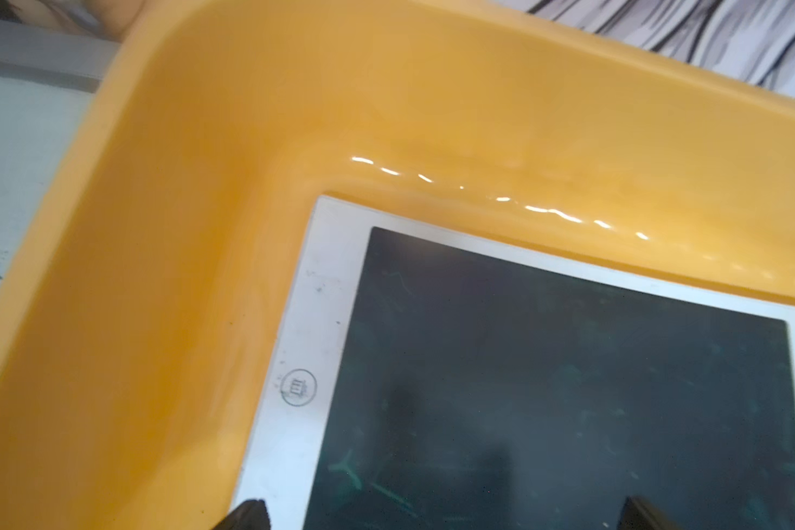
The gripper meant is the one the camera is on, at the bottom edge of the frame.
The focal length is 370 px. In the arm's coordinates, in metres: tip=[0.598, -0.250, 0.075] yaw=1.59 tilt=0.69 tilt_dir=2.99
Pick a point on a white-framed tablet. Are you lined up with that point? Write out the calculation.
White-framed tablet: pixel (494, 387)
Where the gripper would land if it went straight down: (432, 480)
Offset right in the picture ≈ 0.027 m
Offset up in the picture ≈ 0.033 m
Picture right, in the arm's axes = (cos(yaw), sin(yaw)) = (cos(1.59), sin(1.59)) = (-0.019, 1.000)
Picture up, in the arm's axes = (-sin(yaw), cos(yaw)) = (-1.000, -0.019)
Move = offset right × picture right + offset up × picture up = 0.027 × (-0.019, 1.000) + 0.033 × (-1.000, -0.019) = (-0.034, 0.026) m
New position = tip + move = (0.598, -0.250) + (-0.034, 0.026) = (0.564, -0.224) m
Distance to move = √((-0.034)² + 0.026²) = 0.043 m
Lined up (within 0.02 m)? 0.043 ≥ 0.02, so no
